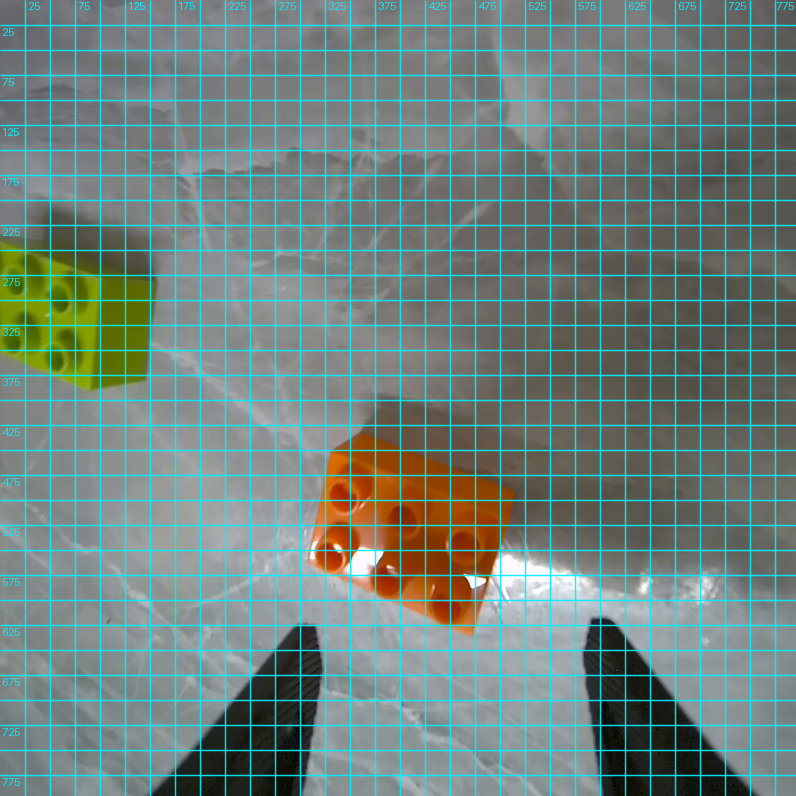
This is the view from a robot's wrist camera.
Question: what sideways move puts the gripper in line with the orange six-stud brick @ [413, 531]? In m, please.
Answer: 0.007 m to the left

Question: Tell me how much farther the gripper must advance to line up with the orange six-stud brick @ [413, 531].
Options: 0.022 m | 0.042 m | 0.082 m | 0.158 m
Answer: 0.022 m

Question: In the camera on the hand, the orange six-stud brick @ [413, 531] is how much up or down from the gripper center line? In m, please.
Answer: 0.011 m up

